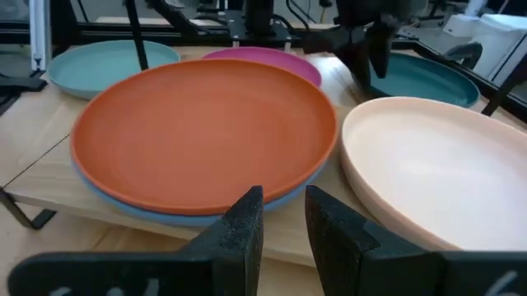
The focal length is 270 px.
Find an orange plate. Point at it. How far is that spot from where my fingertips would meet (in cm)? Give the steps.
Where the fingertips would meet: at (289, 195), depth ≈ 10.9 cm
Orange plate: at (207, 132), depth ≈ 23.4 cm
Forward = object depth - fingertip depth = 23.4 - 10.9 = 12.5 cm
Right of the fingertips ≈ -5.9 cm
Down from the fingertips ≈ -3.3 cm
Distance = sqrt(forward^2 + right^2 + down^2) = sqrt(12.5^2 + (-5.9)^2 + (-3.3)^2) = 14.2 cm
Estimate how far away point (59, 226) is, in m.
0.215
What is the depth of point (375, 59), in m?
0.390
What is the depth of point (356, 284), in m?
0.065
